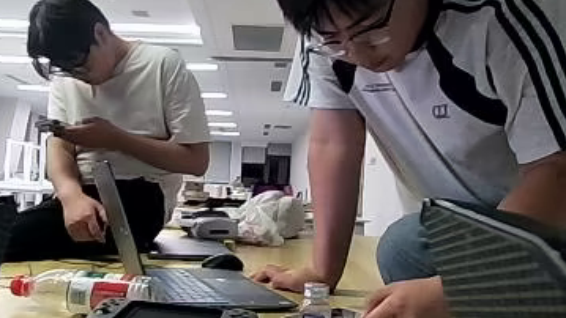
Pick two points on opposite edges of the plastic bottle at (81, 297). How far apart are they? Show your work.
Real size ~ 5.9 cm
Edges: (81, 271), (81, 314)
Size in pixels = 314 - 271 = 43 px
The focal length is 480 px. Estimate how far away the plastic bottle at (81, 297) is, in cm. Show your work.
Distance = focal length * real size / size in pixels = 480 * 5.9 / 43 = 65.9 cm
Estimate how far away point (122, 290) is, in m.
0.662
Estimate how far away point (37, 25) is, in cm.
118.9
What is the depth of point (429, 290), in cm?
61.5
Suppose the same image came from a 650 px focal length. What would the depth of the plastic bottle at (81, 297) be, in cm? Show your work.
Distance = focal length * real size / size in pixels = 650 * 5.9 / 43 = 89.2 cm
